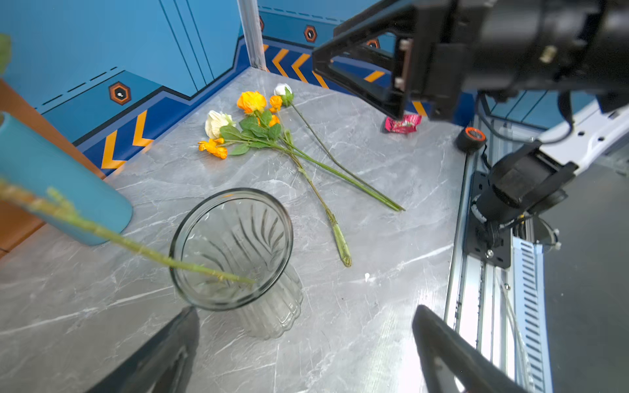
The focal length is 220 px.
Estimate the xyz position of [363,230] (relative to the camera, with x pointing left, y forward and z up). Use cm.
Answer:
(-10.8, 42.0, -6.8)

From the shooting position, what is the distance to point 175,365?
74 mm

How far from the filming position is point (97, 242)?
402 millimetres

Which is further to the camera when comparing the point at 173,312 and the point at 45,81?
the point at 45,81

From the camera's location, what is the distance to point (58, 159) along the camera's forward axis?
318 millimetres

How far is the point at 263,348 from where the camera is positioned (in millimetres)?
319

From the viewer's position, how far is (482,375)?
64 mm

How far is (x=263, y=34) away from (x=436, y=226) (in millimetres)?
772

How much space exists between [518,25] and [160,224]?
532 millimetres

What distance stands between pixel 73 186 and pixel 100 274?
147 mm

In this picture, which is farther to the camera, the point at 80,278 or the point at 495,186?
the point at 80,278

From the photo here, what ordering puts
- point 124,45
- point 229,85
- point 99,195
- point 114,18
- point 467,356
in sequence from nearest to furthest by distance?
point 467,356 < point 99,195 < point 114,18 < point 124,45 < point 229,85

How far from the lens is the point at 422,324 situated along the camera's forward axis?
3.59 inches

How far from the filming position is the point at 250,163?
1.712 feet

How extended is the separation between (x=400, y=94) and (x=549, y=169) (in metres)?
0.308

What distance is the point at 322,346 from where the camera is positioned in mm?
318

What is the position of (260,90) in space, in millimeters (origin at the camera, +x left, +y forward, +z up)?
(145, 696, 301)
